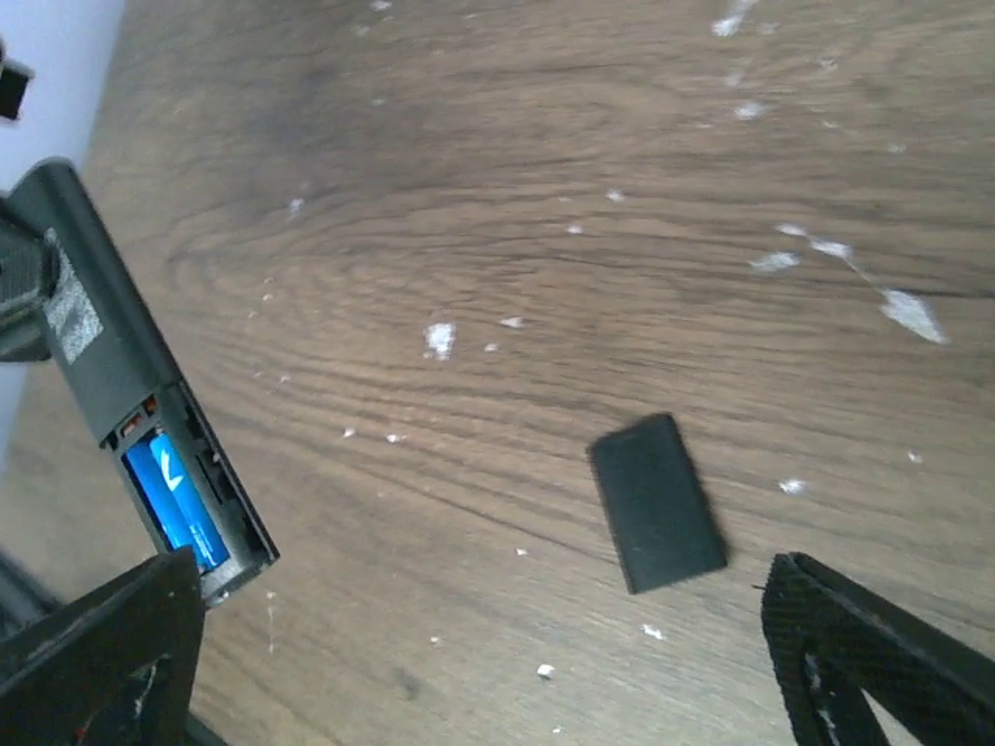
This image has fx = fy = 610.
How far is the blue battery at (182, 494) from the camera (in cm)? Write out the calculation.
True size ≈ 4.4 cm
Endpoints: (155, 437), (217, 565)
Size in the image = sqrt((217 - 155)^2 + (565 - 437)^2) = 142 px
Distance from the camera = focal length * true size / size in the image = 610 * 4.4 / 142 = 18.9 cm
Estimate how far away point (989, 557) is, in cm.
18.5
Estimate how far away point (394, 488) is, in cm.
31.7
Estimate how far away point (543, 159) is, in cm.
29.9
